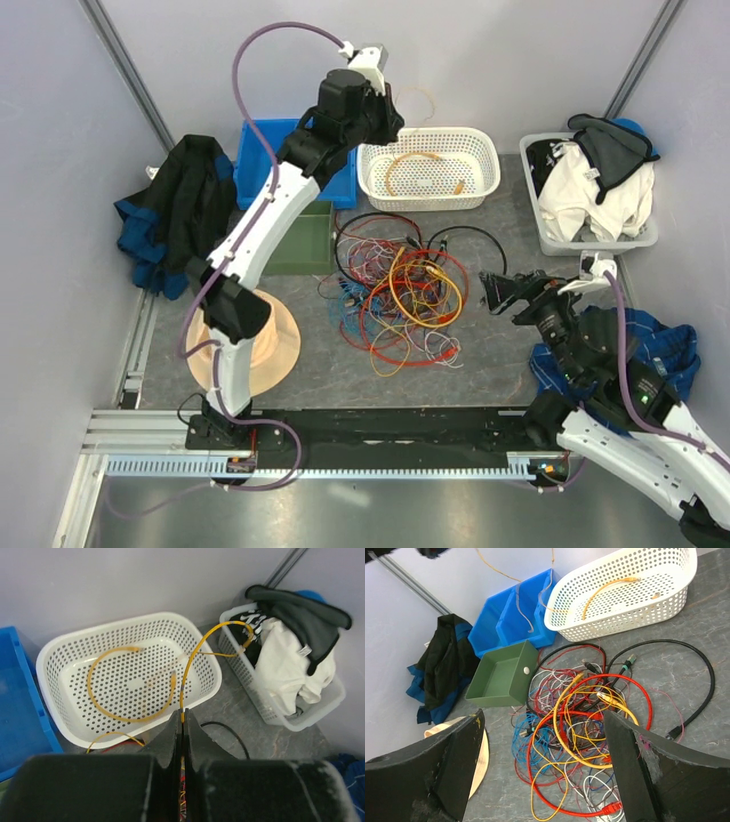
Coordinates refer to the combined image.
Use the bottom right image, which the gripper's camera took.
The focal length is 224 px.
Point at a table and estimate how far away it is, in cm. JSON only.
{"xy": [706, 616], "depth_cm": 45.0}
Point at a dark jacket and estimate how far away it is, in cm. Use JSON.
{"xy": [439, 673], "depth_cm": 71.6}
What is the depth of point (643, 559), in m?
0.581
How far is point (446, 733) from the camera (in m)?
0.102
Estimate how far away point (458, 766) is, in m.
0.106
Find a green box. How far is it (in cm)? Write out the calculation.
Pixel: (501, 676)
Edges: (494, 706), (511, 645)
Apparent size = √((511 − 494)² + (706 − 645)²) = 63 px
Real size ≈ 19.9 cm
Distance from the camera = focal length × real size ÷ apparent size = 224 × 19.9 ÷ 63 = 70.8 cm
